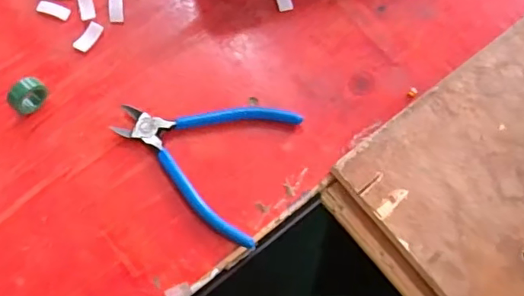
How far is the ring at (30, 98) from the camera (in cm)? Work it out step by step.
Opposite edges: (13, 109), (41, 81)
True span parallel to the image plane ≈ 3.2 cm
Span in the image = √((41 - 13)² + (109 - 81)²) = 40 px
Focal length ≈ 540 px
Depth = focal length × true span / span in the image = 540 × 3.2 / 40 = 43.2 cm
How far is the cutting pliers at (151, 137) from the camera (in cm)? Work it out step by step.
Opposite edges: (132, 119), (303, 119)
True span parallel to the image plane ≈ 14.0 cm
Span in the image = 303 - 132 = 171 px
Depth = focal length × true span / span in the image = 540 × 14.0 / 171 = 44.2 cm
